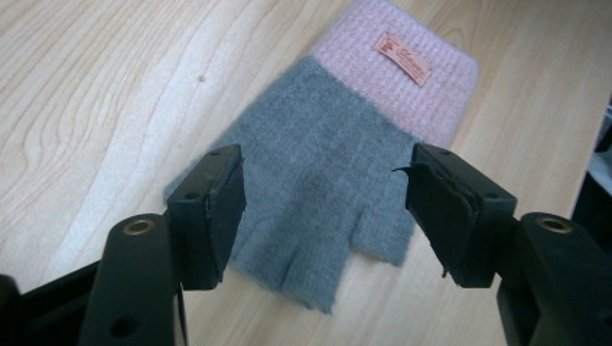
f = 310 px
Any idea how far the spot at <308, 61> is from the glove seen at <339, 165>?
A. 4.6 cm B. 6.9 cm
B. 6.9 cm
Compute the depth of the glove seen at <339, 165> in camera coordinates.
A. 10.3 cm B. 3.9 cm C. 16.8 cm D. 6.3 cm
C. 16.8 cm
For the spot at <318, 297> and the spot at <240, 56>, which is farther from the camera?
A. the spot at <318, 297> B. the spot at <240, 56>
B. the spot at <240, 56>
